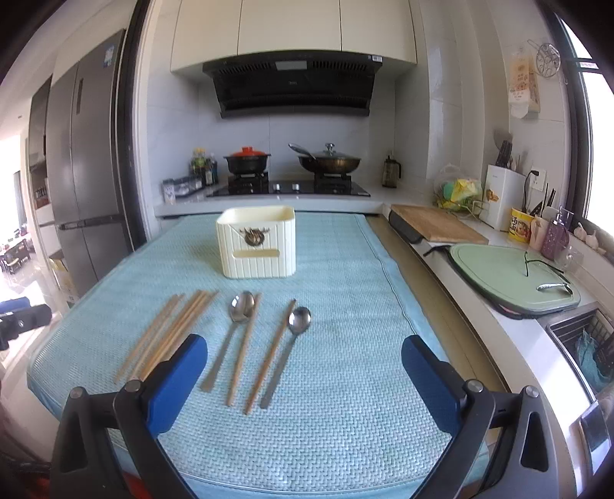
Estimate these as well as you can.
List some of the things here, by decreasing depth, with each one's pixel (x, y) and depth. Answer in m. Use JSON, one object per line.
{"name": "glass kettle", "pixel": [392, 171], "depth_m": 1.224}
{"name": "frying pan", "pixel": [329, 161], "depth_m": 0.988}
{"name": "black range hood", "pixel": [326, 81], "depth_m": 0.971}
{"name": "wooden cutting board", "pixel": [434, 224], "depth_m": 0.590}
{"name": "white plastic basket", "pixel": [257, 242], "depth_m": 0.453}
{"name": "wooden chopstick", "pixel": [207, 299], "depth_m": 0.419}
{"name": "metal spoon", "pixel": [241, 307], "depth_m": 0.382}
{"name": "metal spoon", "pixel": [299, 320], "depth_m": 0.355}
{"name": "wooden chopstick", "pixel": [155, 326], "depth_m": 0.347}
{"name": "wooden chopstick", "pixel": [168, 337], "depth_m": 0.324}
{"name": "wooden chopstick", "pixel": [267, 361], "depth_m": 0.299}
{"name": "wooden chopstick", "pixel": [145, 357], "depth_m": 0.280}

